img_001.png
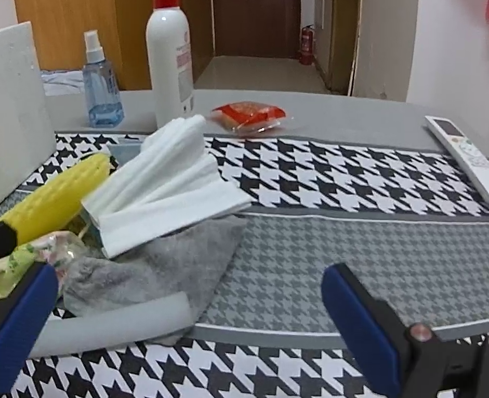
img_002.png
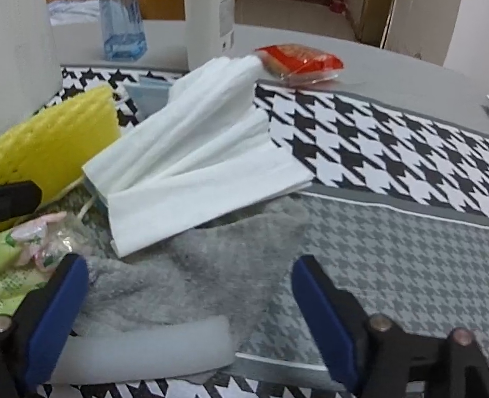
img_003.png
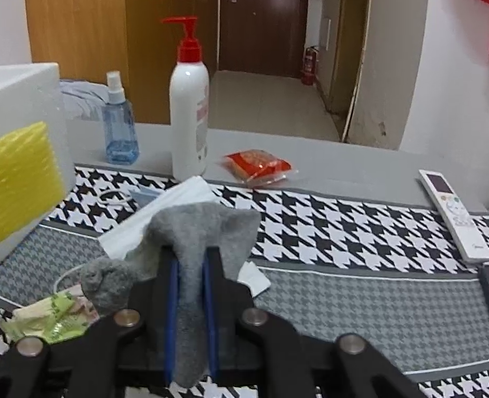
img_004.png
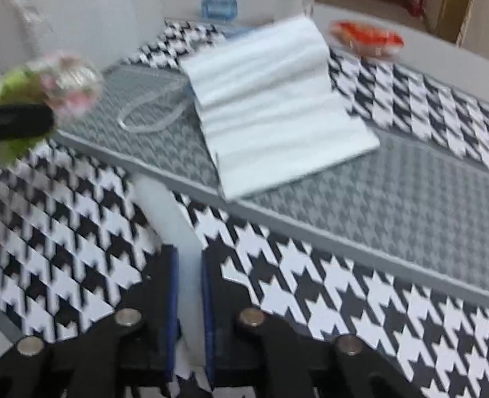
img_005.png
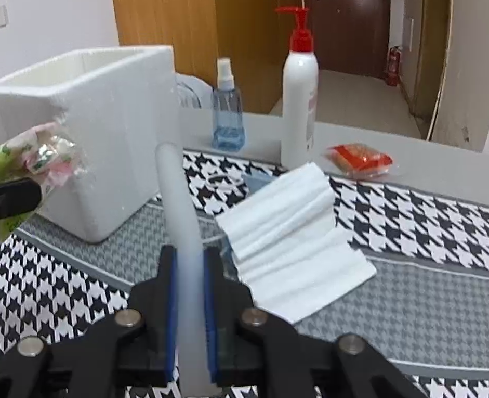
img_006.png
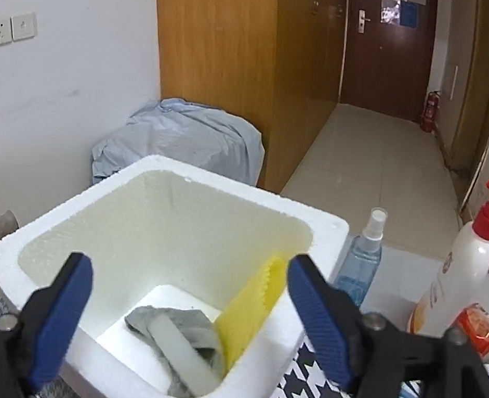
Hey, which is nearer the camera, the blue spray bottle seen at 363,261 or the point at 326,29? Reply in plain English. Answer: Pretty sure it's the blue spray bottle seen at 363,261.
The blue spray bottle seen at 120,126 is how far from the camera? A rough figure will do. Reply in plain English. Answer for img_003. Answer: That's 39cm.
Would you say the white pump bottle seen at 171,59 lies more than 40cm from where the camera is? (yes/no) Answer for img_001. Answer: no
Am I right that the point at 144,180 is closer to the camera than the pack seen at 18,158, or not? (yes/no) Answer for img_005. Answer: no
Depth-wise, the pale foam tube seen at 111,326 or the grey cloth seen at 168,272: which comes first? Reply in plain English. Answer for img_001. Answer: Pretty sure it's the pale foam tube.
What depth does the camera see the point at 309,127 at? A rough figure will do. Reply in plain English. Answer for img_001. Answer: It's about 38cm away.
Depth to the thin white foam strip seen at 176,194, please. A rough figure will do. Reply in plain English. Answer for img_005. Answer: The thin white foam strip seen at 176,194 sits about 13cm away.
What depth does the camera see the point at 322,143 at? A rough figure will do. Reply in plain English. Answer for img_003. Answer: Its depth is about 52cm.
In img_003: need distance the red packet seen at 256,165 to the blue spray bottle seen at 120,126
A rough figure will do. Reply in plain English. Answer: Around 19cm, point to point.
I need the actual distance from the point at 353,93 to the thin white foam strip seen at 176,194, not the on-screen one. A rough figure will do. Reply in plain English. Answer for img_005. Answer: My estimate is 311cm.
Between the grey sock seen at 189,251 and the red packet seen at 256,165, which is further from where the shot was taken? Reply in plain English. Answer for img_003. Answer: The red packet is further away.
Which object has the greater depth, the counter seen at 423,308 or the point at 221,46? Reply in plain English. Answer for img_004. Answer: The point at 221,46 is the more distant one.
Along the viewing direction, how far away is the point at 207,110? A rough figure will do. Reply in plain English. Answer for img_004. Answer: I'd estimate 20cm.
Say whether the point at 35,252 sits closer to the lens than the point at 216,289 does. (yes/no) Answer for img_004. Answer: no
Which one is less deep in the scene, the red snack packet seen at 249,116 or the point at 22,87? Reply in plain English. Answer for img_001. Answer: The nearer one is the point at 22,87.
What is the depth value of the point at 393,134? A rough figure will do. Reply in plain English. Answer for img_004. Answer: 22cm.
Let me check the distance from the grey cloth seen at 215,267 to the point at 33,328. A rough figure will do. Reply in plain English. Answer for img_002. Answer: Straight line: 8cm.
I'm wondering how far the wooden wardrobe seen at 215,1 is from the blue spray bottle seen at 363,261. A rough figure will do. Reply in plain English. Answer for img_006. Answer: I get 124cm.
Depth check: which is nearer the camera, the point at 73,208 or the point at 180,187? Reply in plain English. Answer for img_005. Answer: The closer one is the point at 180,187.
